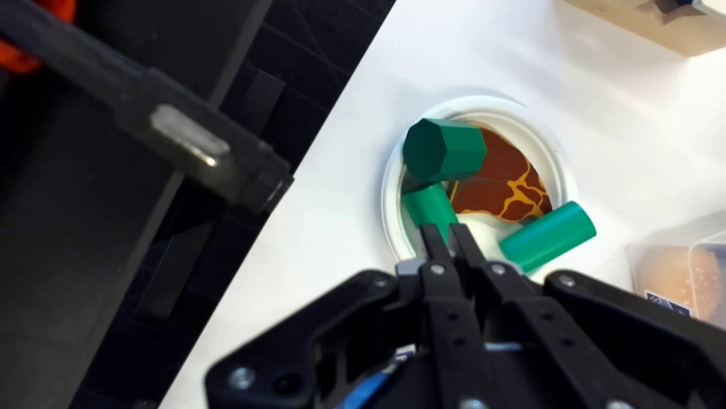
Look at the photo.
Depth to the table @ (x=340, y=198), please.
30.2 cm
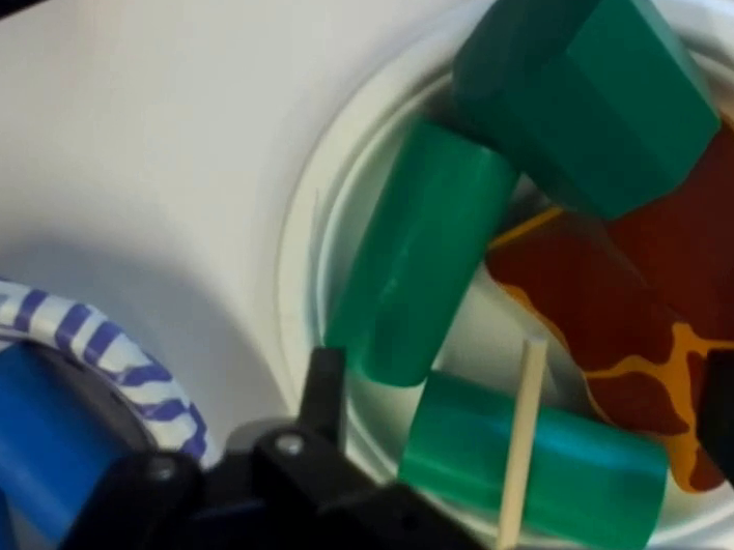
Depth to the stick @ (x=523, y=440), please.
17.6 cm
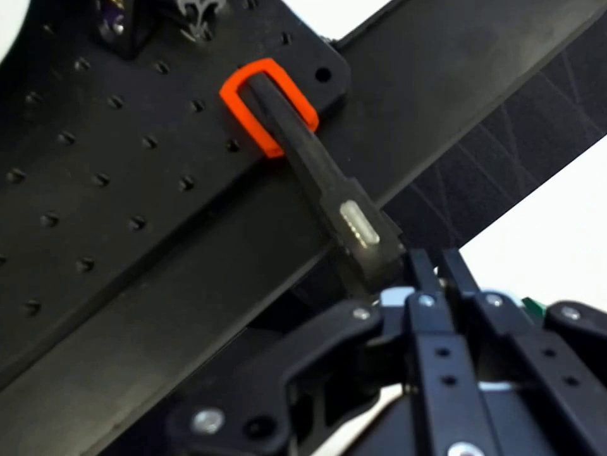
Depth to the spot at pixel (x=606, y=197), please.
35.0 cm
